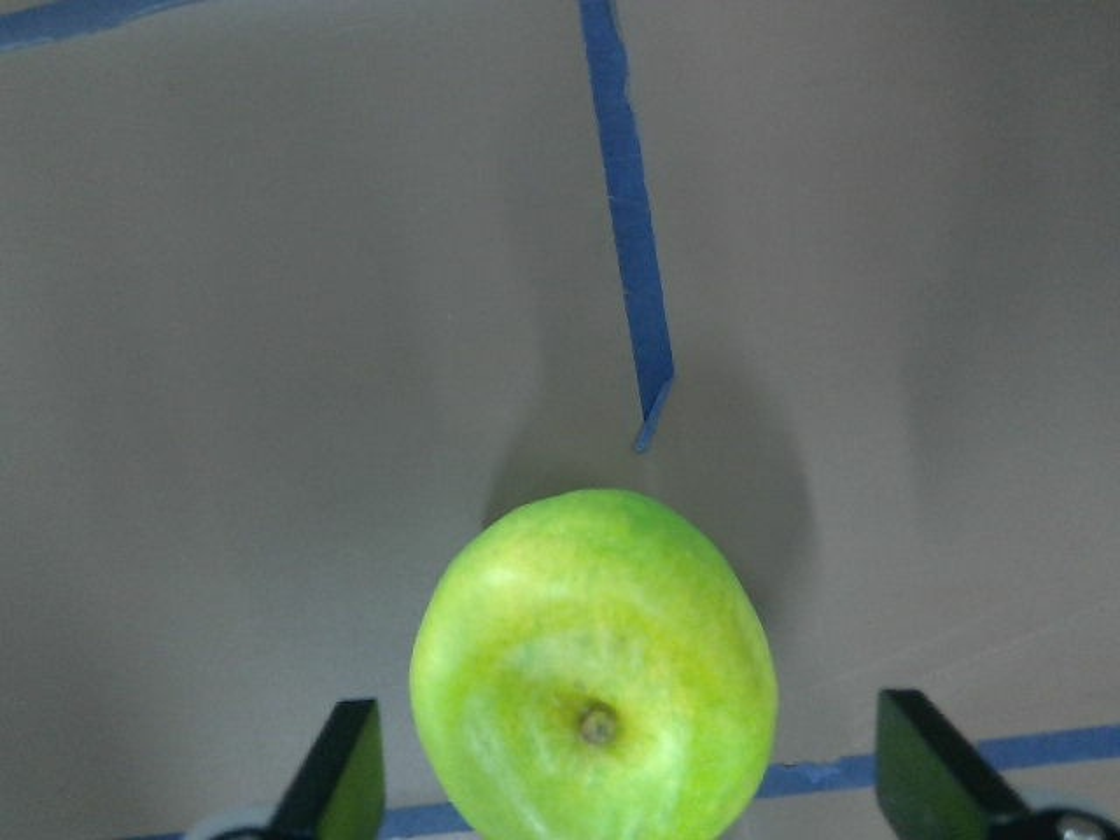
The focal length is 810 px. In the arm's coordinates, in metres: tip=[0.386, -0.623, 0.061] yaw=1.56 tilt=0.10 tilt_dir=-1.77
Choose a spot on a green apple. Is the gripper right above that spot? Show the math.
Green apple: at (597, 686)
Spot straight below the gripper: (623, 712)
Error right in the image ≈ -0.005 m
Error up in the image ≈ 0.005 m
Image right, in the arm's axes = (cos(yaw), sin(yaw)) = (cos(1.56), sin(1.56)) = (0.011, 1.000)
Image up, in the arm's axes = (-sin(yaw), cos(yaw)) = (-1.000, 0.011)
Move = error right × image right + error up × image up = -0.005 × (0.011, 1.000) + 0.005 × (-1.000, 0.011) = (-0.005, -0.005) m
New position = tip + move = (0.386, -0.623) + (-0.005, -0.005) = (0.381, -0.628) m
Distance to move = √((-0.005)² + (-0.005)²) = 0.007 m
Lined up (within 0.02 m)? 0.007 < 0.02, so yes
